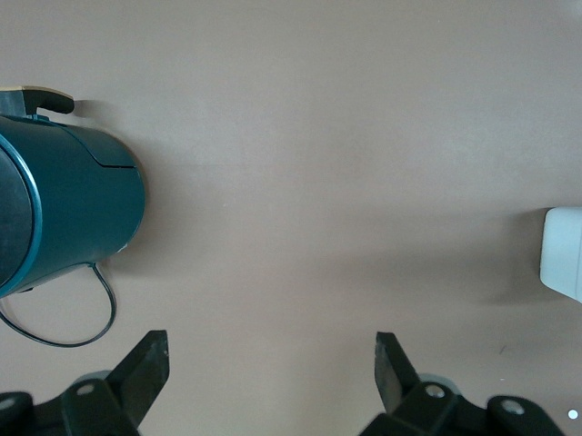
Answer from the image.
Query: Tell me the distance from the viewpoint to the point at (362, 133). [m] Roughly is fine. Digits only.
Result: 0.59
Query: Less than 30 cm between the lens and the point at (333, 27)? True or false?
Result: False.
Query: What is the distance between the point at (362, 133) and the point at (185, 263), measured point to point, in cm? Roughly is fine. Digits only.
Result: 38
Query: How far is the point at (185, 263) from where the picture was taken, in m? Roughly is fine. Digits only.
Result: 0.62
